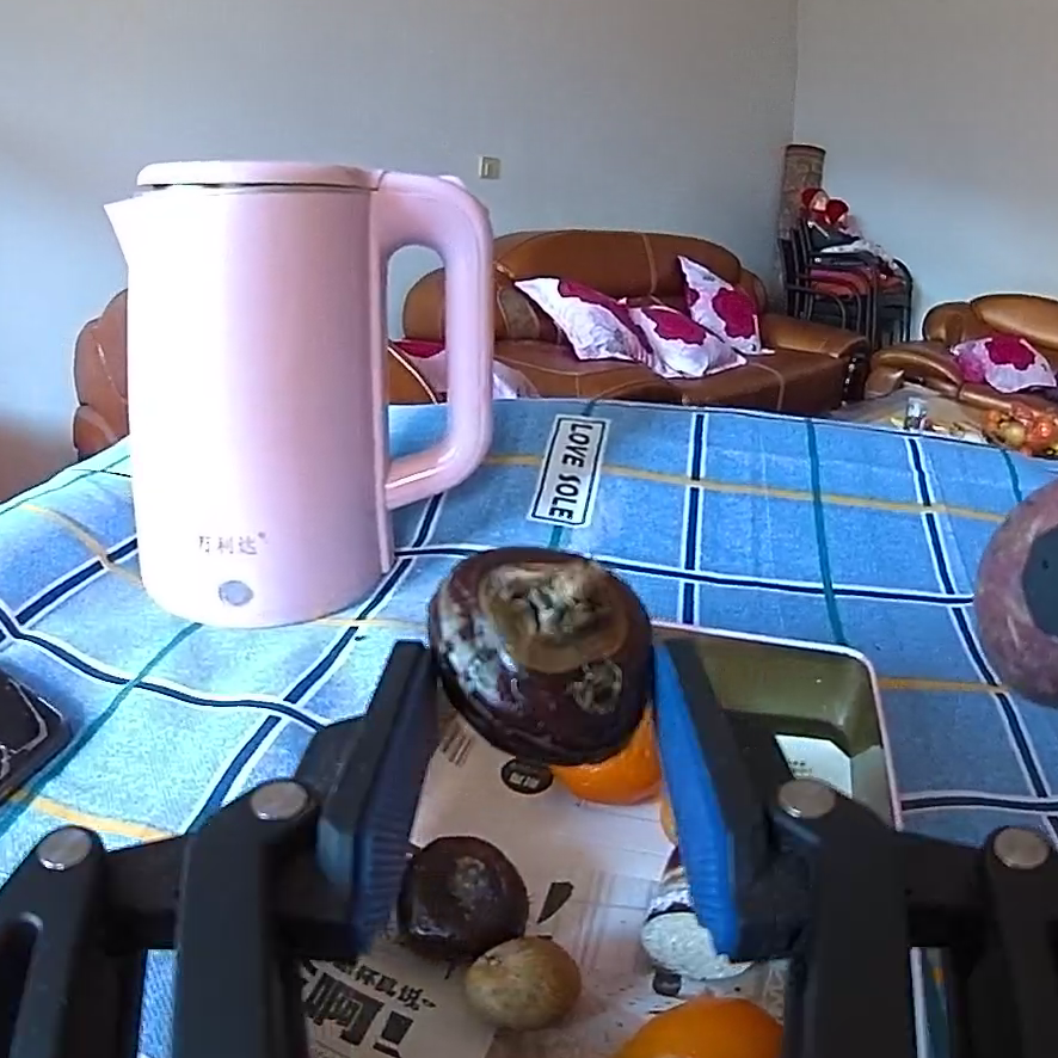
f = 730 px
[request] Would the centre of the photo get closer to the pink kettle located at <268, 481> if the pink kettle located at <268, 481> were nudged slightly leftward?
A) no B) yes
[reply] A
[request] If you were aiming the camera, would you swing it left or right to put the pink kettle located at <268, 481> dead centre?
A) left B) right
[reply] A
[request] If a camera's view just spans the pink kettle located at <268, 481>, would the dark wrinkled fruit located at <540, 643> at that same distance fit inside it too?
A) no B) yes
[reply] B
[request] Suppose both were swapped for identical balls at the same spots. Which ball would appear tinier, the pink kettle located at <268, 481> or the dark wrinkled fruit located at <540, 643>?
A) the dark wrinkled fruit B) the pink kettle
[reply] B
[request] If y counts upward from the bottom of the image, does min(y of the pink kettle located at <268, 481>, y of the dark wrinkled fruit located at <540, 643>) equal the y of the pink kettle located at <268, 481>?
A) yes B) no
[reply] B
[request] Suppose a radar at the camera lens pinged once. Would the echo off the dark wrinkled fruit located at <540, 643> arrive before the echo off the pink kettle located at <268, 481>?
A) no B) yes
[reply] B
